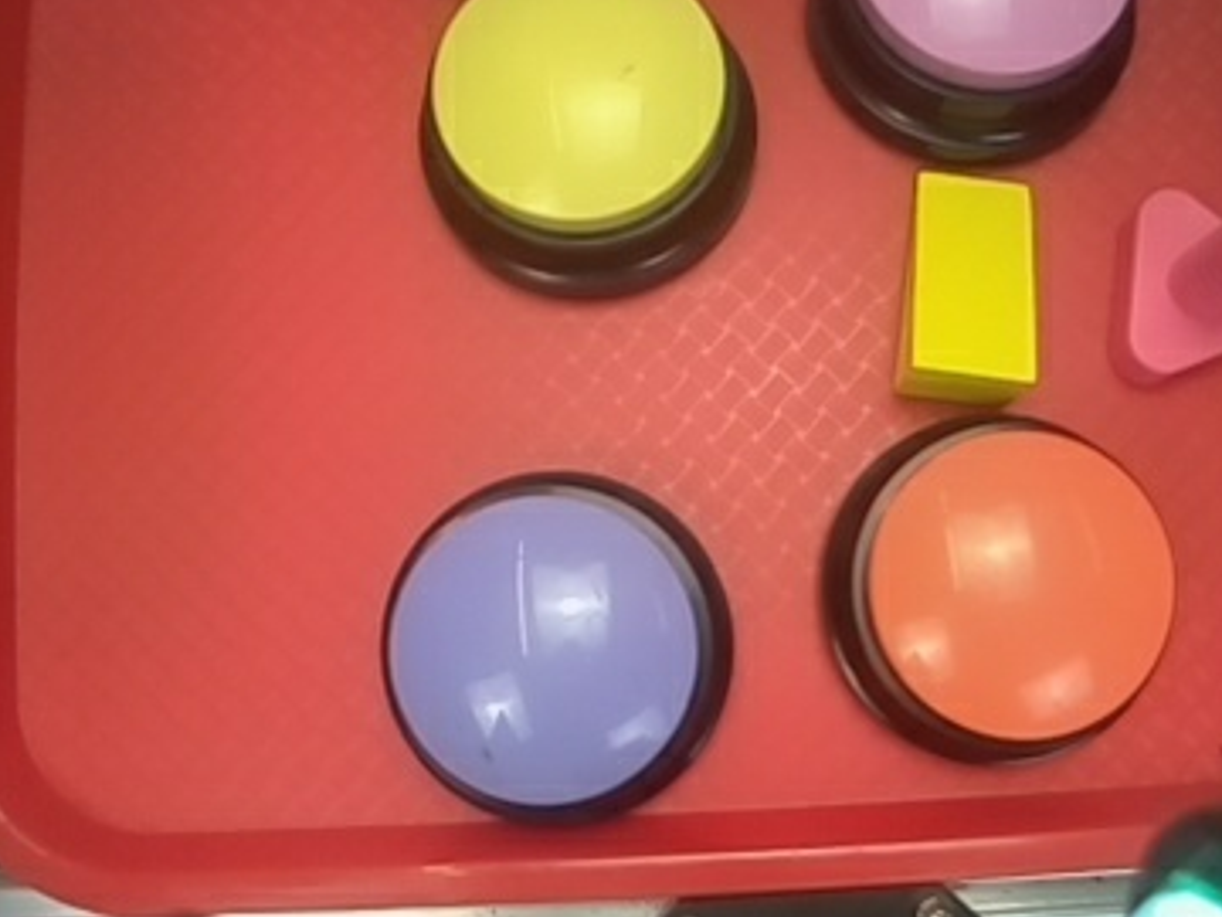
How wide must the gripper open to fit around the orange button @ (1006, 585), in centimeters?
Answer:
Around 7.4 cm
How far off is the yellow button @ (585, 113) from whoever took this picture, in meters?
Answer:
Around 0.253 m
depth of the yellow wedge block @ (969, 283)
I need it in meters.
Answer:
Around 0.271 m
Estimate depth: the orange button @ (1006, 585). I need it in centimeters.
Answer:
Around 25.1 cm
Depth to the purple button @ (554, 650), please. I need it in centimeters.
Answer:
Around 24.6 cm
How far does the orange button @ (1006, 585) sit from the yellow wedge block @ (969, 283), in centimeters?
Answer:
Around 7.6 cm
